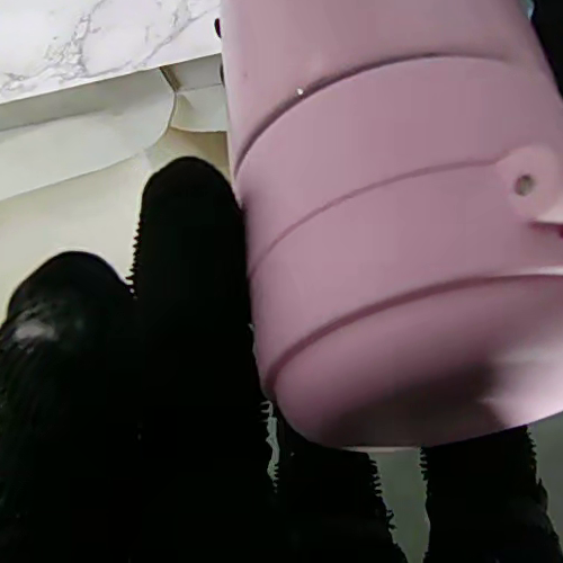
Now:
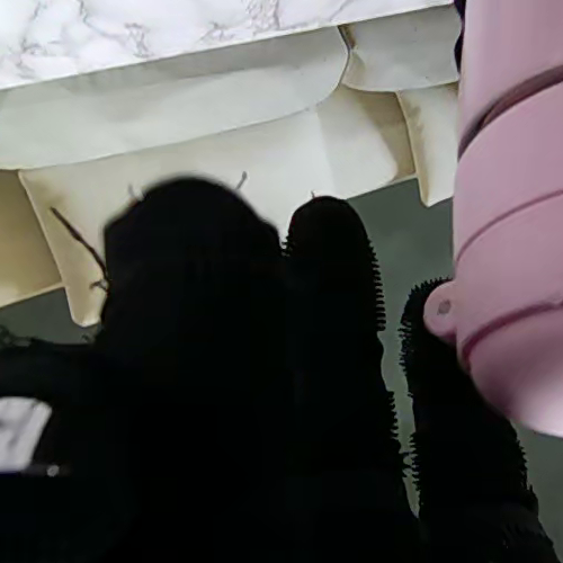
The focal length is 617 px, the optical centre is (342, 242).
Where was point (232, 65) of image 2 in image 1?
[45, 116]
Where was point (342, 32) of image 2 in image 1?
[165, 74]
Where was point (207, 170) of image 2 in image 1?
[27, 231]
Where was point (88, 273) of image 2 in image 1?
out of view
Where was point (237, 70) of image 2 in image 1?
[51, 120]
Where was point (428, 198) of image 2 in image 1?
hidden
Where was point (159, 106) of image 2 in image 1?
out of view
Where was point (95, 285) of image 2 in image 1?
out of view
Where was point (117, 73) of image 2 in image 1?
out of view
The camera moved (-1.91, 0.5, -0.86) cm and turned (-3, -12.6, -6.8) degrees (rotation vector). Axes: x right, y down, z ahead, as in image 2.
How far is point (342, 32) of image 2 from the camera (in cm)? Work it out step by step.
Match in image 1: (165, 74)
Lens distortion: small
Corrected for the turn = (165, 74) rotated by (3, 12.6, 6.8) degrees = (326, 34)
Disparity in x = 326 - 342 = -16 px
Pixels from centre = 326 - 342 = -16 px
Depth = (focal length × move right - pixels from centre × move ahead) / disparity = (617 × (-1.91) - (-16) × (-0.86)) / (-16) = (-1178.47 - 13.76) / (-16) = -1192.23 / (-16) = 74.5 cm
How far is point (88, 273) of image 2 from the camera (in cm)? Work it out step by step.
Match in image 1: out of view, so can't triangulate
Depth ≈ 55.5 cm
